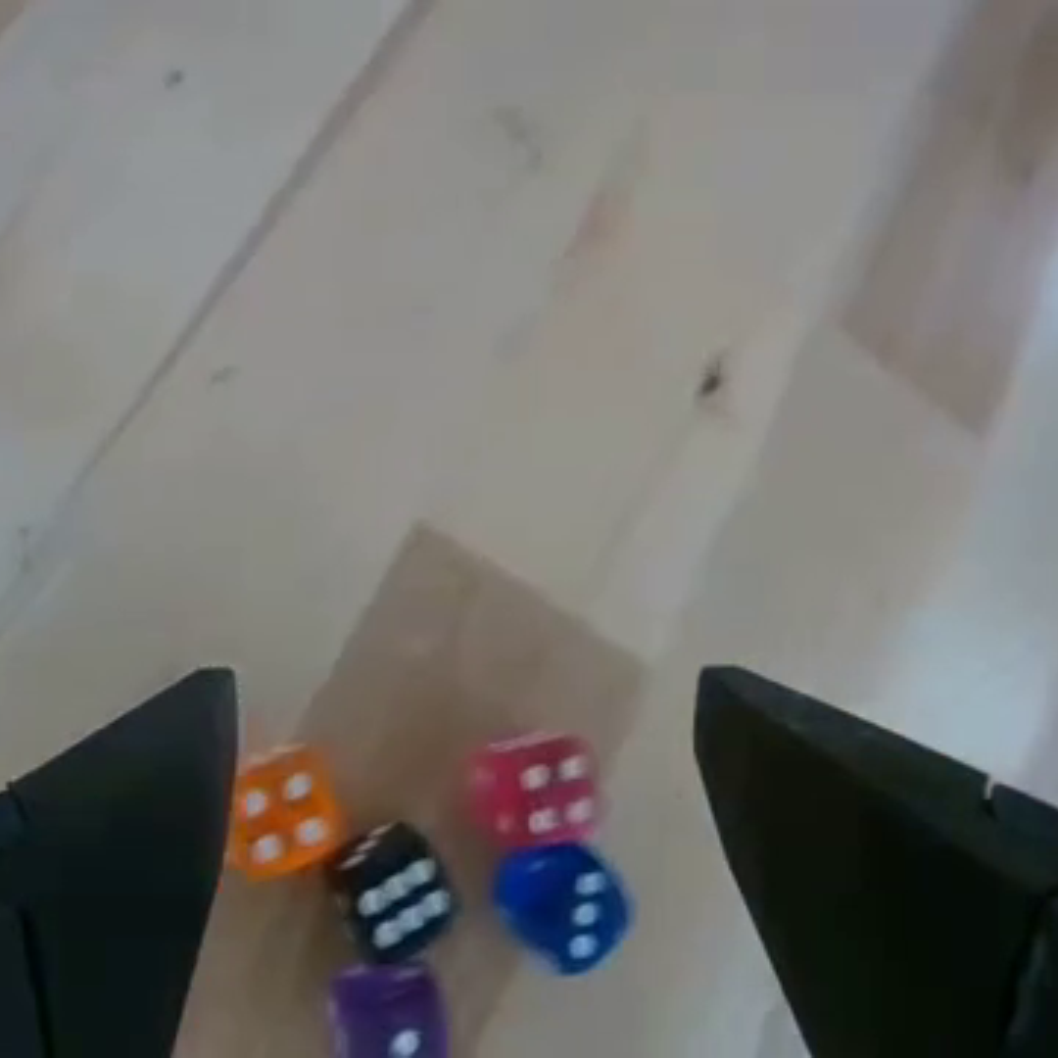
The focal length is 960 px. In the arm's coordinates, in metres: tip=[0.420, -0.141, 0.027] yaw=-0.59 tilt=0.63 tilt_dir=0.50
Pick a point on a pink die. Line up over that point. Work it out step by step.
Pink die: pixel (536, 768)
Going straight down, the gripper lands at: (396, 710)
Offset right in the picture: about 0.016 m
Offset up in the picture: about -0.009 m
Picture right, in the arm's axes = (cos(yaw), sin(yaw)) = (cos(-0.59), sin(-0.59)) = (0.831, -0.556)
Picture up, in the arm's axes = (-sin(yaw), cos(yaw)) = (0.556, 0.831)
Move = offset right * picture right + offset up * picture up = 0.016 * (0.831, -0.556) + (-0.009) * (0.556, 0.831) = (0.008, -0.016) m
Goal = tip + move = (0.420, -0.141) + (0.008, -0.016) = (0.428, -0.157) m
Length of the move = sqrt(0.008^2 + (-0.016)^2) = 0.018 m
Lined up before moving (within 0.02 m)? 0.018 < 0.02, so yes
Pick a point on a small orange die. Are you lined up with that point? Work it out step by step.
Small orange die: pixel (286, 812)
Going straight down, the gripper lands at: (396, 710)
Offset right in the picture: about -0.019 m
Offset up in the picture: about -0.014 m
Picture right, in the arm's axes = (cos(yaw), sin(yaw)) = (cos(-0.59), sin(-0.59)) = (0.831, -0.556)
Picture up, in the arm's axes = (-sin(yaw), cos(yaw)) = (0.556, 0.831)
Move = offset right * picture right + offset up * picture up = -0.019 * (0.831, -0.556) + (-0.014) * (0.556, 0.831) = (-0.024, -0.001) m
Goal = tip + move = (0.420, -0.141) + (-0.024, -0.001) = (0.396, -0.142) m
Length of the move = sqrt((-0.024)^2 + (-0.001)^2) = 0.024 m
Lined up (within 0.02 m)? 0.024 >= 0.02, so no
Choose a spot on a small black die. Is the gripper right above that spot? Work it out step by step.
Small black die: pixel (392, 883)
Going straight down, the gripper lands at: (396, 710)
Offset right in the picture: about -0.004 m
Offset up in the picture: about -0.022 m
Picture right, in the arm's axes = (cos(yaw), sin(yaw)) = (cos(-0.59), sin(-0.59)) = (0.831, -0.556)
Picture up, in the arm's axes = (-sin(yaw), cos(yaw)) = (0.556, 0.831)
Move = offset right * picture right + offset up * picture up = -0.004 * (0.831, -0.556) + (-0.022) * (0.556, 0.831) = (-0.016, -0.016) m
Goal = tip + move = (0.420, -0.141) + (-0.016, -0.016) = (0.404, -0.157) m
Length of the move = sqrt((-0.016)^2 + (-0.016)^2) = 0.023 m
Lined up (within 0.02 m)? 0.023 >= 0.02, so no
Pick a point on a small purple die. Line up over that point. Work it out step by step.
Small purple die: pixel (383, 997)
Going straight down, the gripper lands at: (396, 710)
Offset right in the picture: about -0.005 m
Offset up in the picture: about -0.037 m
Picture right, in the arm's axes = (cos(yaw), sin(yaw)) = (cos(-0.59), sin(-0.59)) = (0.831, -0.556)
Picture up, in the arm's axes = (-sin(yaw), cos(yaw)) = (0.556, 0.831)
Move = offset right * picture right + offset up * picture up = -0.005 * (0.831, -0.556) + (-0.037) * (0.556, 0.831) = (-0.025, -0.028) m
Goal = tip + move = (0.420, -0.141) + (-0.025, -0.028) = (0.395, -0.169) m
Length of the move = sqrt((-0.025)^2 + (-0.028)^2) = 0.038 m
Lined up before moving (within 0.02 m)? 0.038 >= 0.02, so no
